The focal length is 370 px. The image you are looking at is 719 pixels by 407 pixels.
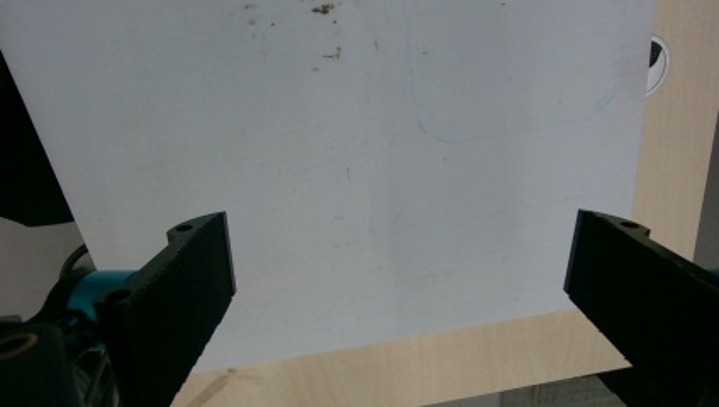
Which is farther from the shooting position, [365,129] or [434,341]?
[434,341]

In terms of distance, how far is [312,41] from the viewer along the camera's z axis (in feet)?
0.94

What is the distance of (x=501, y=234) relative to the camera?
0.35 metres

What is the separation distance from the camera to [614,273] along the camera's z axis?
0.286 ft

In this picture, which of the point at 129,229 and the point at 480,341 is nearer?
the point at 129,229

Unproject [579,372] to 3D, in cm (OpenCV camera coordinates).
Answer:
(26.6, 20.4, 44.1)

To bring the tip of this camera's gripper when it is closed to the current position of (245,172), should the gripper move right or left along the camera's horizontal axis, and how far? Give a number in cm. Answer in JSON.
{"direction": "left", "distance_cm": 10.5}

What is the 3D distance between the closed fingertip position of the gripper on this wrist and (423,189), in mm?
226

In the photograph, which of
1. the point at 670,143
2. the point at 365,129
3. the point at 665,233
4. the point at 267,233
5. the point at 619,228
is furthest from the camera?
the point at 665,233

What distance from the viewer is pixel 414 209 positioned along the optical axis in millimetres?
338

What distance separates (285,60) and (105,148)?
0.535ft

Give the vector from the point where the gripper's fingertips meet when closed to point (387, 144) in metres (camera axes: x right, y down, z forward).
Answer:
(0.016, -0.056, 0.205)

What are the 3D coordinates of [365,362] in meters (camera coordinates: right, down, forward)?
(0.007, 0.177, 0.409)

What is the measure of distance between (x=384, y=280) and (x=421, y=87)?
0.595 feet

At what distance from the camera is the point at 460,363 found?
0.42m

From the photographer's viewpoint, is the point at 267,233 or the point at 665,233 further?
the point at 665,233

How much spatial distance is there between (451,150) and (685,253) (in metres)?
0.30

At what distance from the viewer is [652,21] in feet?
1.00

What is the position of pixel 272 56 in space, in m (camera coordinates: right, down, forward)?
(-0.068, -0.114, 0.287)

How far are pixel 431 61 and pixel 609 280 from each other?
9.79 inches

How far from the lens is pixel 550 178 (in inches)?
13.42

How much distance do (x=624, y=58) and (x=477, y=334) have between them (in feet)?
0.99

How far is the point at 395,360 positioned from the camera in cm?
41.2

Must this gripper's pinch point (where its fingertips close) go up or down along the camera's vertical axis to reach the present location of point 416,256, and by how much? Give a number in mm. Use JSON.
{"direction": "down", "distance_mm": 45}

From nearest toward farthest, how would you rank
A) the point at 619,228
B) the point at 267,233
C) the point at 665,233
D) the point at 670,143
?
the point at 619,228 → the point at 267,233 → the point at 670,143 → the point at 665,233

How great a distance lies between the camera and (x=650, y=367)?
0.256 ft

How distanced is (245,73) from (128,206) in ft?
0.50
